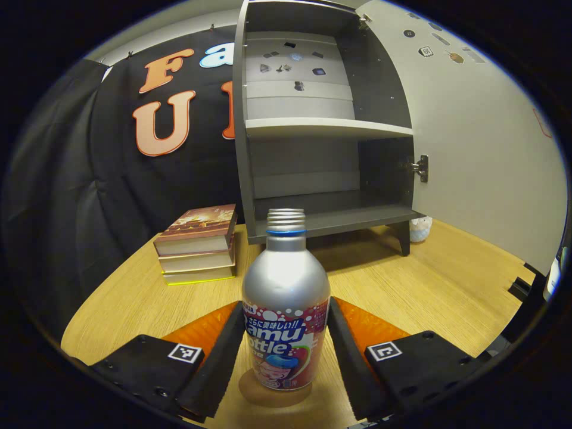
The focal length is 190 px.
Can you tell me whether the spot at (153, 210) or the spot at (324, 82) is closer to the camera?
The spot at (324, 82)
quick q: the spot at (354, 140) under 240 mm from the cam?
No
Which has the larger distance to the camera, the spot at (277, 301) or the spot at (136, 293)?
The spot at (136, 293)
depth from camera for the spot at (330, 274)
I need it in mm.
Approximately 373 mm
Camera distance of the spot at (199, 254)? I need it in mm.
Approximately 359 mm
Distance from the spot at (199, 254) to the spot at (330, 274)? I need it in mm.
Approximately 278 mm
